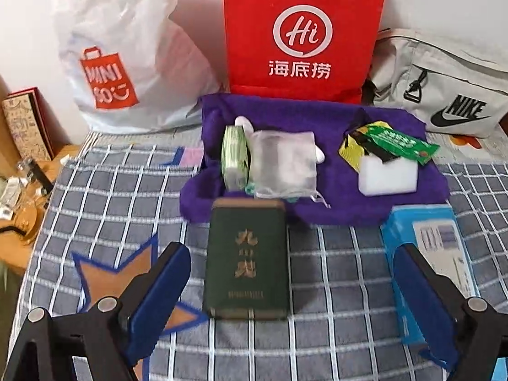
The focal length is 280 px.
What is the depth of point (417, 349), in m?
0.25
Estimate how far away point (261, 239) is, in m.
0.27
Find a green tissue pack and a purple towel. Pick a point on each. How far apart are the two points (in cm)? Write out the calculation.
Green tissue pack: at (235, 156), depth ≈ 34.1 cm
Purple towel: at (385, 207), depth ≈ 33.8 cm
Difference in the image plane ≈ 19.7 cm
Depth difference = 34.1 - 33.8 = 0.3 cm
Total distance = √(difference in the image plane² + depth difference²) = √(19.7² + 0.3²) = 19.7 cm
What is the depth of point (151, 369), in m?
0.21
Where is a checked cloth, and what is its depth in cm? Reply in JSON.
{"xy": [297, 378], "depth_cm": 23.1}
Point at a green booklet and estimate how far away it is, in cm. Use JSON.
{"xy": [247, 259], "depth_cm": 25.3}
